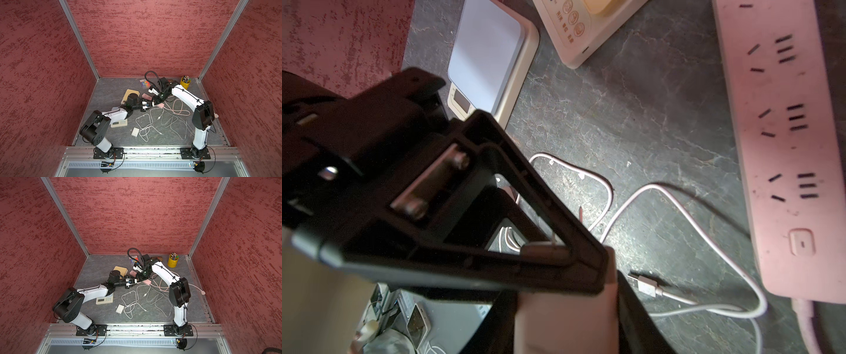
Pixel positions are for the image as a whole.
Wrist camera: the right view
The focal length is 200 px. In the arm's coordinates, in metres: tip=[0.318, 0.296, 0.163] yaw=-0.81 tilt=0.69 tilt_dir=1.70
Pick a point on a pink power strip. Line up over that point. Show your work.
Pink power strip: pixel (785, 154)
Spot straight below the gripper: (561, 286)
Gap right in the picture ≈ 0.102 m
Gap up in the picture ≈ 0.062 m
Picture right, in the arm's axes = (cos(yaw), sin(yaw)) = (cos(-0.81), sin(-0.81)) = (0.689, -0.724)
Picture up, in the arm's axes = (-sin(yaw), cos(yaw)) = (0.724, 0.689)
Move = gap right × picture right + gap up × picture up = 0.102 × (0.689, -0.724) + 0.062 × (0.724, 0.689) = (0.115, -0.031) m
New position = tip + move = (0.318, 0.296) + (0.115, -0.031) = (0.433, 0.265) m
Length of the move = √(0.115² + (-0.031)²) = 0.119 m
Lined up already (within 0.02 m)? 0.119 ≥ 0.02, so no
